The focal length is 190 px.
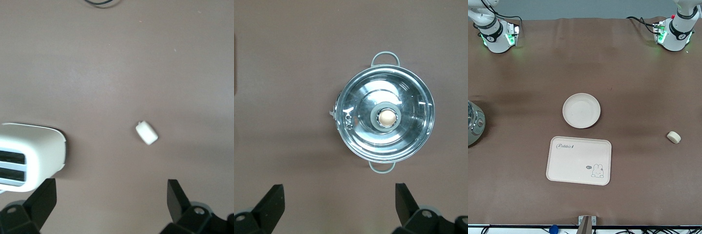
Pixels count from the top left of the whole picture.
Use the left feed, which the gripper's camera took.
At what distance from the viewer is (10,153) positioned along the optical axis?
461 mm

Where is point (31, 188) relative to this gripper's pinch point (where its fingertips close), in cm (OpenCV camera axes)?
(-19.7, 10.5, 28.2)

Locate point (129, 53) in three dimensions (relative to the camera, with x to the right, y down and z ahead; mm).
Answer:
(35, -176, 528)

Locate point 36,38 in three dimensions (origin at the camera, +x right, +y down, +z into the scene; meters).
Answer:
(-0.238, -0.232, 0.563)

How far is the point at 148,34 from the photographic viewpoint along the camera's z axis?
51.6cm

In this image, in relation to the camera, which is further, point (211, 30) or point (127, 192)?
point (127, 192)

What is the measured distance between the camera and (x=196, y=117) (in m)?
0.52

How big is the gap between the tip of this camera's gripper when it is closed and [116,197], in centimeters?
45.1

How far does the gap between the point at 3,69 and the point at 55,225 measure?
52.3 centimetres

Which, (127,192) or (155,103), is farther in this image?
(127,192)

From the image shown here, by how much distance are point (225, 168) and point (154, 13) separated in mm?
474

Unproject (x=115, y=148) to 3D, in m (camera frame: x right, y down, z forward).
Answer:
(-0.005, 0.092, 0.561)

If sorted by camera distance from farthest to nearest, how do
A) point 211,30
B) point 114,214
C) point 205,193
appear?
point 114,214 → point 205,193 → point 211,30

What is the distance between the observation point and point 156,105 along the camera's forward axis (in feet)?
1.75

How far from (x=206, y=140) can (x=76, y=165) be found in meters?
0.39

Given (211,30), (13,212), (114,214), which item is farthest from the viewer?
(114,214)

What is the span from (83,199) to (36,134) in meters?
0.26

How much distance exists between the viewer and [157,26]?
1.675 feet

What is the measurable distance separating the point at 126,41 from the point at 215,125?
0.34 m

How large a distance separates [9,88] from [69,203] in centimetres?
40.7

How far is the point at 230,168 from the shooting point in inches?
20.43

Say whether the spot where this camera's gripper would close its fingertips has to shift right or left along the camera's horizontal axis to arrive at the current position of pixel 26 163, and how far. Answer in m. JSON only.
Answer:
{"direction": "left", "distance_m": 0.200}

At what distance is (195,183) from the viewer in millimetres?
537

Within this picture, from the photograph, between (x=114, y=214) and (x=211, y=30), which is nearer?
(x=211, y=30)

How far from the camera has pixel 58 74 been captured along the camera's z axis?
56.4 centimetres

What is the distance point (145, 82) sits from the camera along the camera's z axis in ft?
1.74

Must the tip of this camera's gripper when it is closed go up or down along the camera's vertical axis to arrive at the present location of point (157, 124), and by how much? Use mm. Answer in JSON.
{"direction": "up", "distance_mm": 42}
